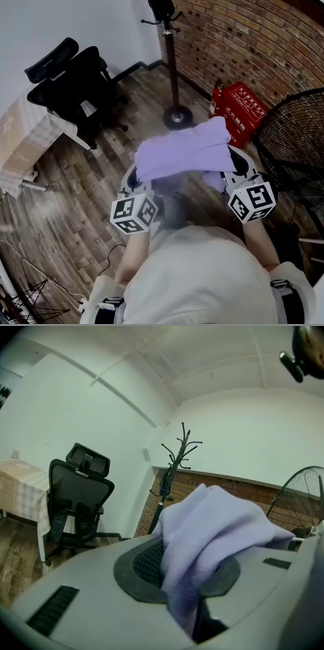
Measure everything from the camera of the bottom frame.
Under 2ft from the camera, pixel (198, 424)? Return JSON. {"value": false}
Camera-wise, pixel (135, 529) or pixel (121, 426), which is closer? Return JSON. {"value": "pixel (121, 426)"}
Tell me the distance between pixel (155, 463) and pixel (203, 411). Answer in feet. Return JSON. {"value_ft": 3.9}
How much is the distance from pixel (156, 489) to pixel (121, 426)? Answer in feet. Return JSON. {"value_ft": 3.6}
How far is pixel (156, 489) from me, looking through this camera? Answer in feet. Return JSON. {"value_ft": 5.1}
